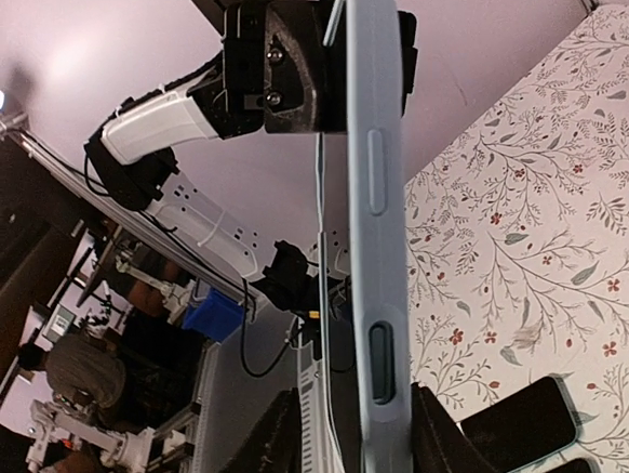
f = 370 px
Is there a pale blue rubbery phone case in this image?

yes

